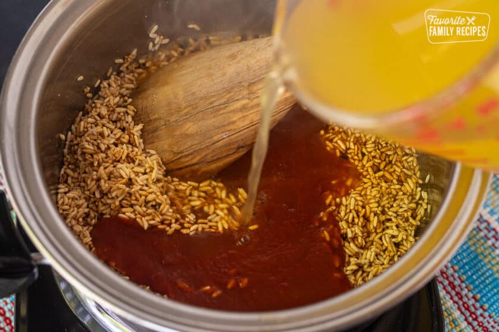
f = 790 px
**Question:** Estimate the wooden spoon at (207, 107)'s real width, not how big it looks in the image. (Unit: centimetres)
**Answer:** 7.0 cm

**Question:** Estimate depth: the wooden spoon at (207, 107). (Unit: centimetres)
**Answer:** 36.2 cm

